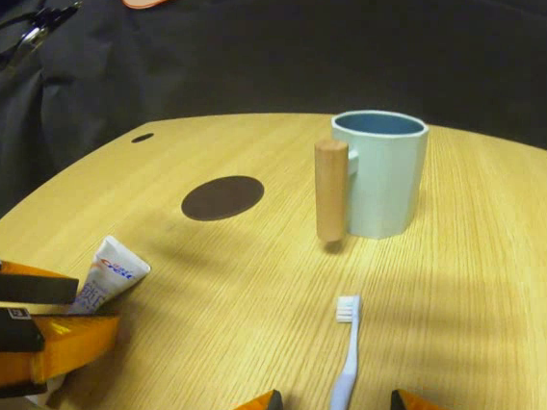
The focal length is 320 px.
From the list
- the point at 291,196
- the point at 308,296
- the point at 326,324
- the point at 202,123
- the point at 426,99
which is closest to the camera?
the point at 326,324

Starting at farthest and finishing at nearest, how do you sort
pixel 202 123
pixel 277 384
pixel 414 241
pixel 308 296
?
pixel 202 123 → pixel 414 241 → pixel 308 296 → pixel 277 384

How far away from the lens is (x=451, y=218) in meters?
0.243

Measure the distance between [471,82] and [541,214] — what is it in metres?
0.277

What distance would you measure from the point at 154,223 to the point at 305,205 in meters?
0.153

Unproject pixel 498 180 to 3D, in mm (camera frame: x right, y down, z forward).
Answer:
(259, -48, 297)

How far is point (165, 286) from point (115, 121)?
25.64 inches

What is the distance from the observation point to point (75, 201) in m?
0.402

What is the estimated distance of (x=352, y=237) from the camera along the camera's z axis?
0.782ft

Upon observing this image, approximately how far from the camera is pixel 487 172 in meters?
0.314

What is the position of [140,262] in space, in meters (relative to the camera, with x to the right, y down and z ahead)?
(-0.112, 0.047, 0.235)

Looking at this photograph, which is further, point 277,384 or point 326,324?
point 326,324

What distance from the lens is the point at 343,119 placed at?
0.751ft

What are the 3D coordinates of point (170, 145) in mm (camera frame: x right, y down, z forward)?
(-177, -121, 505)

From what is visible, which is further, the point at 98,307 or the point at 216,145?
the point at 216,145

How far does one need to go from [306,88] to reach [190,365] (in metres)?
0.509

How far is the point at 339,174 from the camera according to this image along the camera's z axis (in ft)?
0.587

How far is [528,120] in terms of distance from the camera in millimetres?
366

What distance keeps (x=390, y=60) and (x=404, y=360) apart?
18.63 inches

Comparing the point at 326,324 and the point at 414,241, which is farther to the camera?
the point at 414,241

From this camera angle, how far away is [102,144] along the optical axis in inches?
27.79

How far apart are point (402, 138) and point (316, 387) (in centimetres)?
17.6

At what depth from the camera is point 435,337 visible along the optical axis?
0.147m
